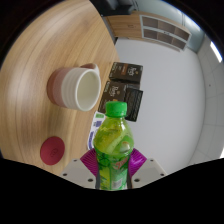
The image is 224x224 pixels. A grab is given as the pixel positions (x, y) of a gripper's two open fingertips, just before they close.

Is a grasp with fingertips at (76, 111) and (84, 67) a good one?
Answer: Yes

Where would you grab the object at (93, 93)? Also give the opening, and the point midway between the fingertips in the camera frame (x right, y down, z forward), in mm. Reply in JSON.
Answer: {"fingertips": [[73, 112], [81, 64]], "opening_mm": 90, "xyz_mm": [-65, -42, 145]}

